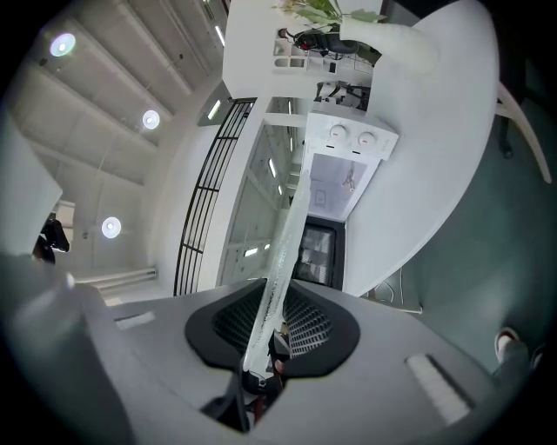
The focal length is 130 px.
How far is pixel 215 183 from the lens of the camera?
9.889 feet

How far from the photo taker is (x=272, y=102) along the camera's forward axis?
300.3 centimetres

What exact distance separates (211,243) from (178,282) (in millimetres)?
1685

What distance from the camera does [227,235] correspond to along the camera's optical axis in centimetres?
276.3

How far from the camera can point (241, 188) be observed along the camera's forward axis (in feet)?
9.453

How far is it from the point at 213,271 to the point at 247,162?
2591 mm

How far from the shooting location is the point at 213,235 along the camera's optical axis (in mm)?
2690

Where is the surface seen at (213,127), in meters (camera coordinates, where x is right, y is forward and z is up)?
(-1.962, 3.201, 2.759)

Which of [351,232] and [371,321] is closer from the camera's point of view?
[371,321]

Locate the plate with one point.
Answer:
(284, 261)

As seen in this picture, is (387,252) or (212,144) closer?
(387,252)

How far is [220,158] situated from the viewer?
3069 mm

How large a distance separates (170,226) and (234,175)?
232.5 centimetres

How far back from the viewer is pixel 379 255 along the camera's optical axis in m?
0.295

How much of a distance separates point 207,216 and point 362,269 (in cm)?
328.4

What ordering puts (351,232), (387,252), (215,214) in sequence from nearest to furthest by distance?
(387,252) < (351,232) < (215,214)

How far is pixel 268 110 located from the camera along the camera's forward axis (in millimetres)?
2950

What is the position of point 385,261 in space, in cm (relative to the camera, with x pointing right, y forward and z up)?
(26.5, 26.9, -10.5)
